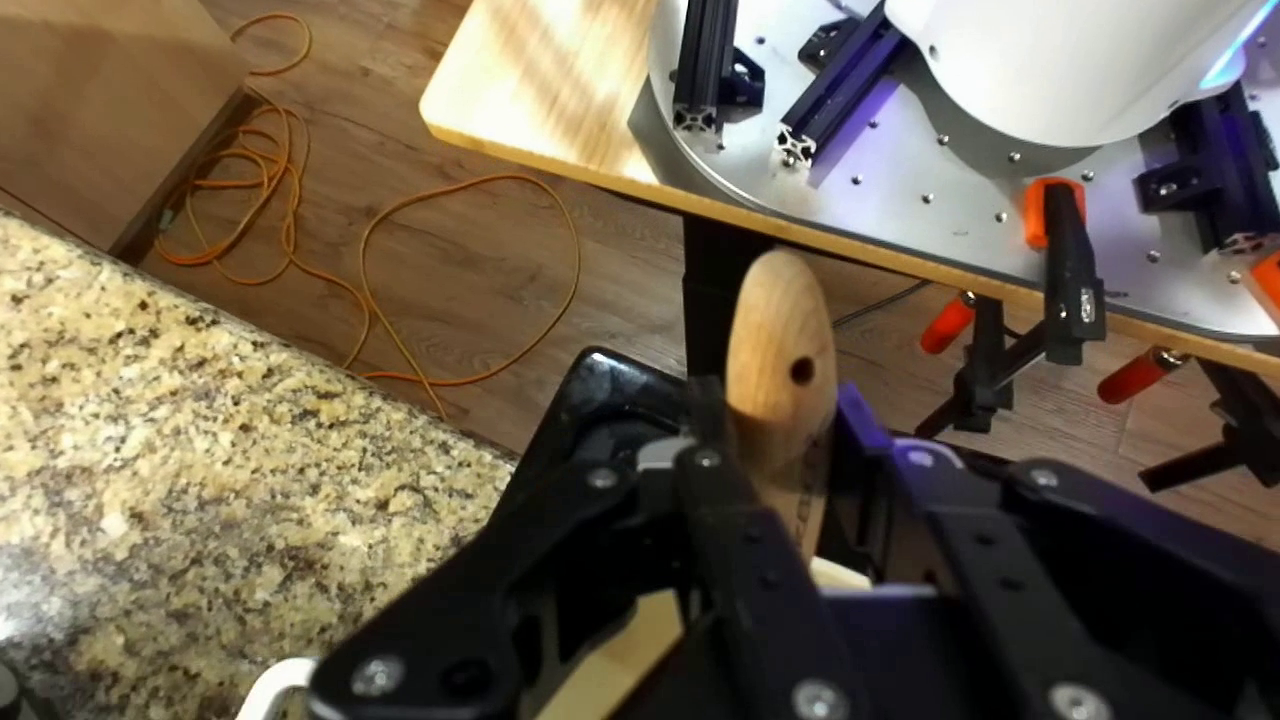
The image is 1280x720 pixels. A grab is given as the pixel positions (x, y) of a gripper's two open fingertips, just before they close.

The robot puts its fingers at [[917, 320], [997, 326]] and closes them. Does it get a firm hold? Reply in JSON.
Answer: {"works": false, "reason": "misses"}

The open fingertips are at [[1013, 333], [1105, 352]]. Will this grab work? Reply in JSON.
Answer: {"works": true}

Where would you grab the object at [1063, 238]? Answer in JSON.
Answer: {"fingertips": [[998, 270], [1120, 287]]}

